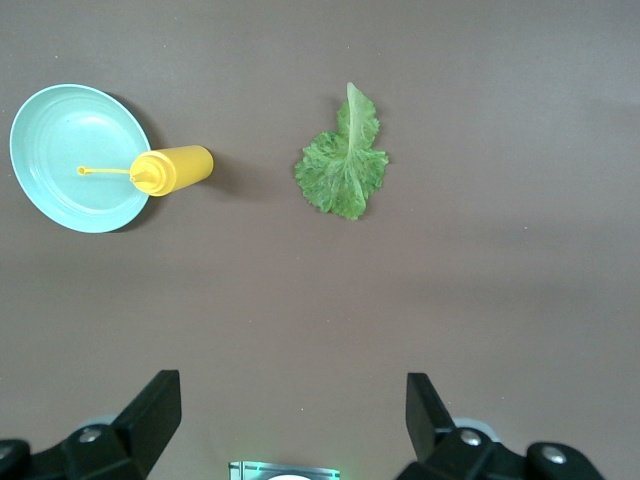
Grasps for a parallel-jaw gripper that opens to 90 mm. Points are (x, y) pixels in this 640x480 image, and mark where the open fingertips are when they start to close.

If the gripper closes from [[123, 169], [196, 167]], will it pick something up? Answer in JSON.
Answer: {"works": true}

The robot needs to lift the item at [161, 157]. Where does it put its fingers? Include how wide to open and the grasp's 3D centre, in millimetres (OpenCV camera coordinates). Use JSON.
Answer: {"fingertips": [[150, 140], [170, 202]], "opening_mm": 68, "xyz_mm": [-176, -76, 418]}

